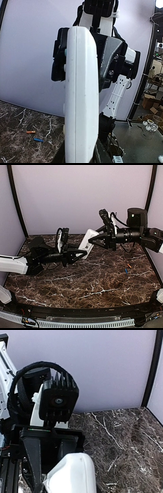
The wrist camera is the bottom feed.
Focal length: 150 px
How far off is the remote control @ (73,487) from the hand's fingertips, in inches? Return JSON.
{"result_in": 1.2}
